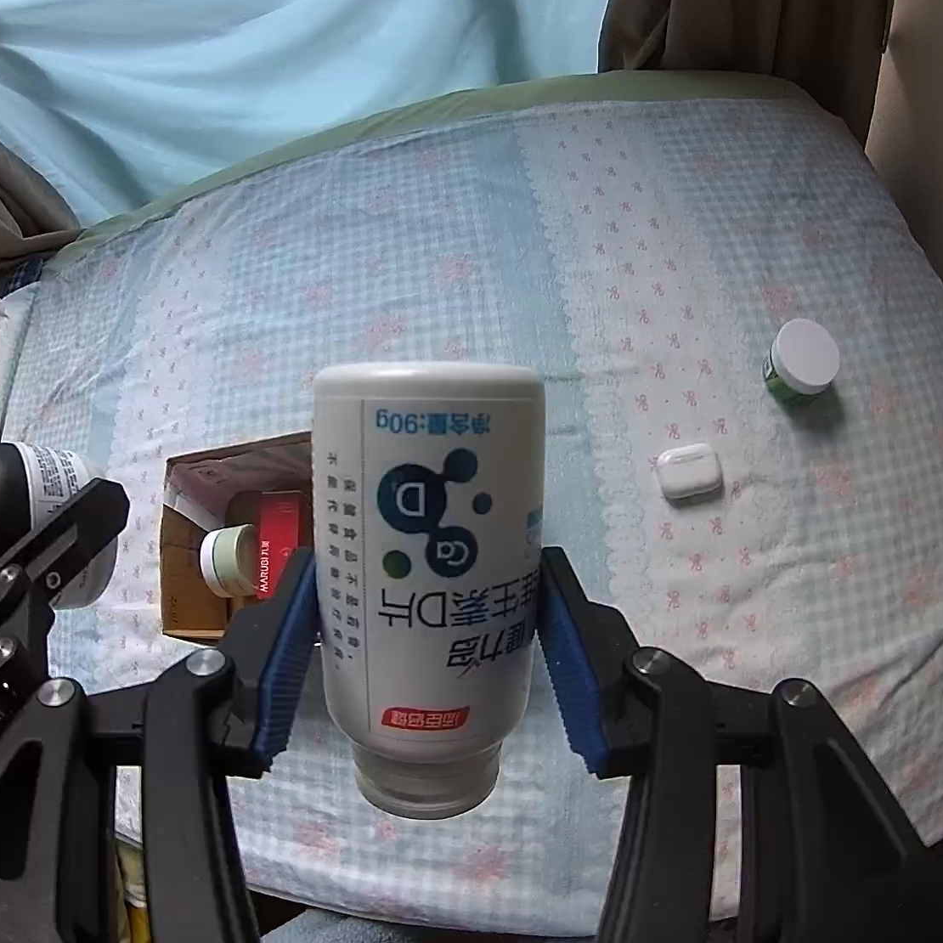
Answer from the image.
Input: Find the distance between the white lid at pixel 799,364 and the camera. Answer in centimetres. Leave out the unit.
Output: 36.8
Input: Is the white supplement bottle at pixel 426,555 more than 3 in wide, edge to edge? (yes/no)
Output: no
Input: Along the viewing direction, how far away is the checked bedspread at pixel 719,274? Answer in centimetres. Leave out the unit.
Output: 46.8
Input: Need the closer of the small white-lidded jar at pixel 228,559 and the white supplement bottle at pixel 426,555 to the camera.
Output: white supplement bottle
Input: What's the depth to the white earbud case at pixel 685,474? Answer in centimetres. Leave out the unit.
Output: 40.7
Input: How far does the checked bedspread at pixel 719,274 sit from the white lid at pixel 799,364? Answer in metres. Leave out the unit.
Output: 0.147
